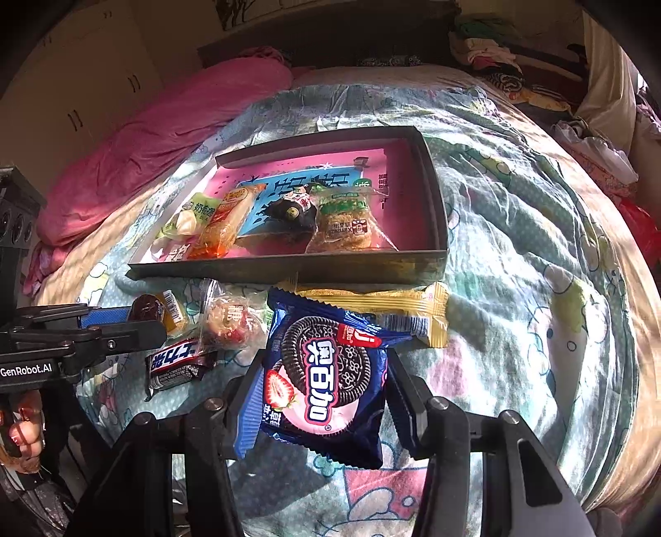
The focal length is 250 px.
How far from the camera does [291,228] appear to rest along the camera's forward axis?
0.220 metres

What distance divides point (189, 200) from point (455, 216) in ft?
0.993

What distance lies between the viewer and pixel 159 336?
0.419ft

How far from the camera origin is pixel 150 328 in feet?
0.402

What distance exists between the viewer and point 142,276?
0.713ft

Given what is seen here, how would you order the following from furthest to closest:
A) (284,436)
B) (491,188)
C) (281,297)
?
(491,188)
(281,297)
(284,436)

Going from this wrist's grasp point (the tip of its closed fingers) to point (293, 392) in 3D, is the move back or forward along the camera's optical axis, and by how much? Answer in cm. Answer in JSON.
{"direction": "back", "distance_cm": 3.5}

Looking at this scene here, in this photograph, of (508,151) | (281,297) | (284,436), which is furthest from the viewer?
(508,151)

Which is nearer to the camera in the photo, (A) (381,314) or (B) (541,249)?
(A) (381,314)

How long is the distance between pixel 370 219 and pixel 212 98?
31.99 inches

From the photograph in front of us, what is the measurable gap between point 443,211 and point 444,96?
511 mm

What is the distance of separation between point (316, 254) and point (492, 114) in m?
0.568

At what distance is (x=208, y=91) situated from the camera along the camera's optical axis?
1.876ft

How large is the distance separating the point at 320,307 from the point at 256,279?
0.297ft

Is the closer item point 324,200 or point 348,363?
point 348,363

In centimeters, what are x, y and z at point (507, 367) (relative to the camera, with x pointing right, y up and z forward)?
(10.7, -4.6, 11.8)

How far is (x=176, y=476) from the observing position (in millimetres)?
128

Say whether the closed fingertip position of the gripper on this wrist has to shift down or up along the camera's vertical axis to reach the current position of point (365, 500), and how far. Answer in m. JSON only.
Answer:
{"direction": "down", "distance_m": 0.078}

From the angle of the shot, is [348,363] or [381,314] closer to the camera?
[348,363]

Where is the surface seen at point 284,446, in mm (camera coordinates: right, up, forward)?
(-26, -93, 128)

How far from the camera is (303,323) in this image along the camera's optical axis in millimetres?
108

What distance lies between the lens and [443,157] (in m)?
0.255

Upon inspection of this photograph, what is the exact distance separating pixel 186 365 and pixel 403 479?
0.157 meters

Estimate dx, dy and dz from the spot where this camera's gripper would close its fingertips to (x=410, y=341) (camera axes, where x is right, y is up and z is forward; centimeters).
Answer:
(5.0, 0.5, 1.8)

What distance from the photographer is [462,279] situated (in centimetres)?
16.3

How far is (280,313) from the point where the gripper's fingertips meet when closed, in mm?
39

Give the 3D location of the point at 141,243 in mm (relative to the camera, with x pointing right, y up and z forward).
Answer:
(-212, 52, 230)
